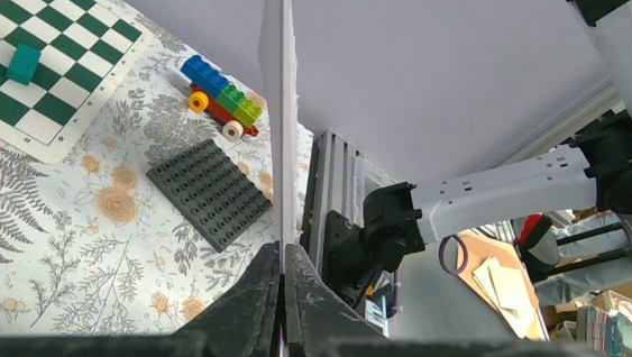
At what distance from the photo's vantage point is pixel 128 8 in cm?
74.1

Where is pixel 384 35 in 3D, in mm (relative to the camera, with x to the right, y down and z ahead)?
(110, -232, 798)

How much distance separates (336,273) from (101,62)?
418 mm

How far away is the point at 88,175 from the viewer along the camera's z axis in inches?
19.77

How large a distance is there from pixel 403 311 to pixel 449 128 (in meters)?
0.362

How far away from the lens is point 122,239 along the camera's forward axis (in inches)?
19.04

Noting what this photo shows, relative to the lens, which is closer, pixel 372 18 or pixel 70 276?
pixel 70 276

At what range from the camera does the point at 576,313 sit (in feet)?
9.072

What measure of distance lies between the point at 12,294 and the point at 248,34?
0.548 meters

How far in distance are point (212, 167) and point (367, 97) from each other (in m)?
0.356

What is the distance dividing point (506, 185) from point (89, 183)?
45.9 cm

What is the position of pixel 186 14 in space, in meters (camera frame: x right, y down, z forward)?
(-0.210, -0.266, 0.777)

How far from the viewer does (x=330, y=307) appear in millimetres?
92

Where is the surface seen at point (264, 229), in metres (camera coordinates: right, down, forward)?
(-0.069, 0.068, 0.635)

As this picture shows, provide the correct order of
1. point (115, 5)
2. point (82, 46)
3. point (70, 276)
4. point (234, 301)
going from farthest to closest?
point (115, 5)
point (82, 46)
point (70, 276)
point (234, 301)

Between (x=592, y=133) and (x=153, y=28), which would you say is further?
(x=153, y=28)

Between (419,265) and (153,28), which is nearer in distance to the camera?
(153,28)

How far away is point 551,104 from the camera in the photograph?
869mm

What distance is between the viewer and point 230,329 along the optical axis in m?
0.080

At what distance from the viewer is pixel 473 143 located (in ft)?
3.028

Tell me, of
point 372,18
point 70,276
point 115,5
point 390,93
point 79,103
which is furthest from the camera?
point 390,93

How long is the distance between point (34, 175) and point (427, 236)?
1.429 ft

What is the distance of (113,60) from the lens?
0.640 meters
